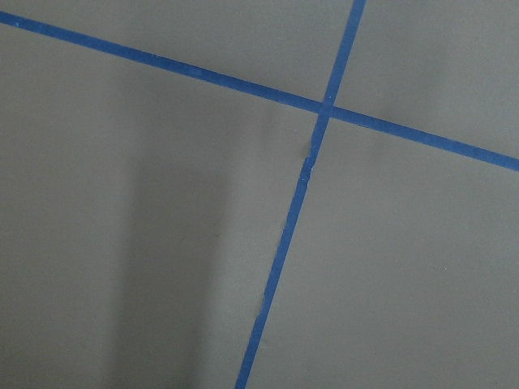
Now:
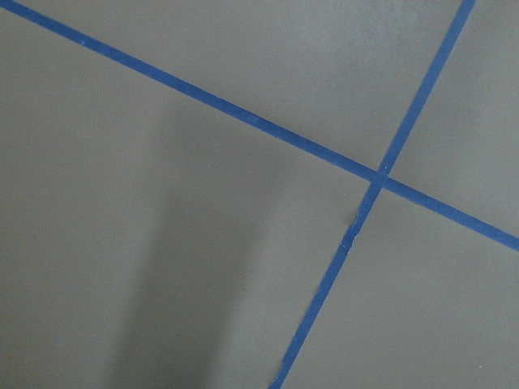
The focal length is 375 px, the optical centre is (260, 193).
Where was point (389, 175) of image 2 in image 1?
[335, 104]
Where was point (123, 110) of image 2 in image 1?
[69, 85]
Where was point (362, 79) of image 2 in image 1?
[293, 14]
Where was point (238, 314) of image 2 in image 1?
[215, 260]
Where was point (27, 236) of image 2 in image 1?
[5, 221]
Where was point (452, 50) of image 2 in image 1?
out of view
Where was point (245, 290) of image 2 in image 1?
[218, 236]
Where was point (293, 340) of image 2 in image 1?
[271, 274]
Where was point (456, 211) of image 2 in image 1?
[403, 127]
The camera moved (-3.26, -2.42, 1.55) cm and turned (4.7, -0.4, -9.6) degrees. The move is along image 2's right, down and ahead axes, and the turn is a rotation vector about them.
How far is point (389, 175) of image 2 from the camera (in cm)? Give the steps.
Same point in image 1: (335, 104)
Lens distortion: small
With the camera's turn undone = (335, 104) rotated by (-4.7, 0.4, 9.6) degrees = (348, 149)
Disparity in x = 348 - 389 = -41 px
Pixels from centre = 348 - 260 = 88 px
Depth = (focal length * move right - pixels from centre * move ahead) / disparity = (375 * (-3.26) - 88 * 1.55) / (-41) = (-1222.5 - 136.4) / (-41) = -1358.9 / (-41) = 33.1 cm
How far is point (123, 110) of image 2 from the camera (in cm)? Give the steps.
Same point in image 1: (69, 85)
Lens distortion: small
With the camera's turn undone = (69, 85) rotated by (-4.7, 0.4, 9.6) degrees = (94, 89)
Disparity in x = 94 - 123 = -29 px
Pixels from centre = 94 - 260 = -166 px
Depth = (focal length * move right - pixels from centre * move ahead) / disparity = (375 * (-3.26) - (-166) * 1.55) / (-29) = (-1222.5 - (-257.3)) / (-29) = -965.2 / (-29) = 33.3 cm
